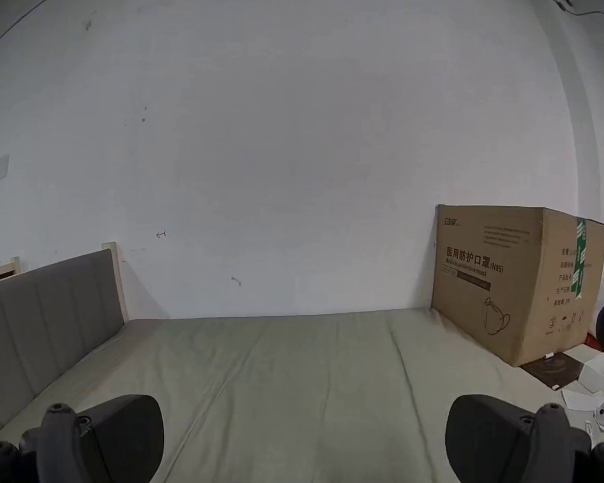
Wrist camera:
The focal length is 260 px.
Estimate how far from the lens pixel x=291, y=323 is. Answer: It's roughly 0.996m from the lens.
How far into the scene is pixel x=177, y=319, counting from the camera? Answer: 1.045m, roughly.
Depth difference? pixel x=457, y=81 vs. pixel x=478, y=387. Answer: That's about 0.533m.
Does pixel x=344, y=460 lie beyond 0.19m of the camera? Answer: yes
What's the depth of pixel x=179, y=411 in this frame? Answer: I'd say 0.466m.
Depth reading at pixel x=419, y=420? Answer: Its depth is about 0.424m.
